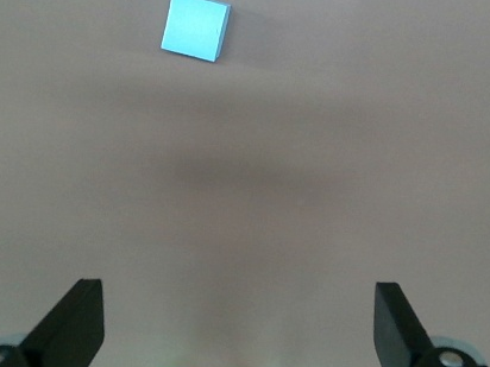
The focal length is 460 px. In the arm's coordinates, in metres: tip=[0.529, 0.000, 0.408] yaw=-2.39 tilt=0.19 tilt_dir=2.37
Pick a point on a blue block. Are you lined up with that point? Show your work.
Blue block: at (196, 23)
Where the gripper would land: (257, 73)
Gap right in the picture ≈ -0.062 m
Gap up in the picture ≈ 0.067 m
Picture right, in the arm's axes = (cos(yaw), sin(yaw)) = (cos(-2.39), sin(-2.39)) = (-0.731, -0.683)
Picture up, in the arm's axes = (-sin(yaw), cos(yaw)) = (0.683, -0.731)
Move = gap right × picture right + gap up × picture up = -0.062 × (-0.731, -0.683) + 0.067 × (0.683, -0.731) = (0.091, -0.007) m
New position = tip + move = (0.529, 0.000) + (0.091, -0.007) = (0.620, -0.007) m
Distance to move = √(0.091² + (-0.007)²) = 0.091 m
Lined up (within 0.02 m)? 0.091 ≥ 0.02, so no
